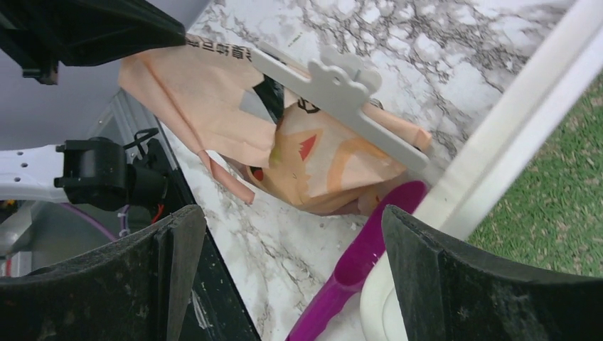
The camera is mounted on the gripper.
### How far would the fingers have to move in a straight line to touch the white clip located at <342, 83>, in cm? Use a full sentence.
The distance from the fingertips to the white clip located at <342, 83> is 9.1 cm.

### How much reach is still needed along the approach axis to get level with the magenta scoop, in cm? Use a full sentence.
Measured along the approach axis, the fingertips are short of the magenta scoop by 5.3 cm.

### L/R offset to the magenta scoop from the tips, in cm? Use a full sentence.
In the left-right direction, the magenta scoop is displaced from the claw by 6.4 cm right.

